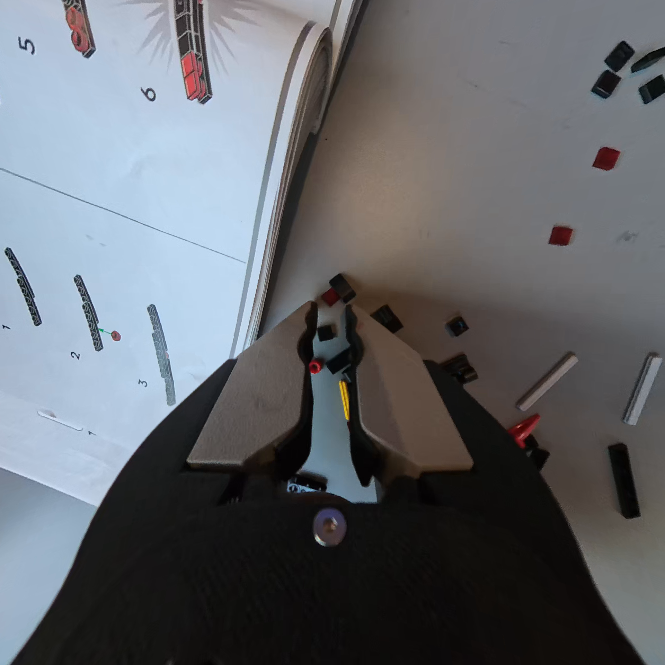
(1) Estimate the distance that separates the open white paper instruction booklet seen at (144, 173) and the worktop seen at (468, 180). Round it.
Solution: Approximately 6 inches.
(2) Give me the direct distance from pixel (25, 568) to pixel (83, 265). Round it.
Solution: Approximately 9 inches.
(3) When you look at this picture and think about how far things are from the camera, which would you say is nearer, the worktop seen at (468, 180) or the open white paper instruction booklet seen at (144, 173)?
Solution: The open white paper instruction booklet.
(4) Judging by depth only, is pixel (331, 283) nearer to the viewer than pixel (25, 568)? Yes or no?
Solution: Yes.
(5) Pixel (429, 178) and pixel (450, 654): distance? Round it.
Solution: Approximately 6 inches.
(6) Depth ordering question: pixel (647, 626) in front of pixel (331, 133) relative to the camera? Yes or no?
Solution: No.
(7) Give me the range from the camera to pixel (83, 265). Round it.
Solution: Approximately 5 inches.
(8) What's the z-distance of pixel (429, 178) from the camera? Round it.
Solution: Approximately 6 inches.
